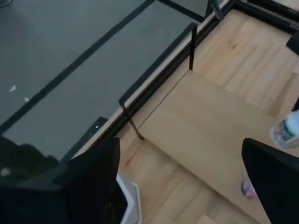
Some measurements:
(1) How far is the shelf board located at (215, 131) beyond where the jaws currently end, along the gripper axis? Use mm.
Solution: around 285 millimeters
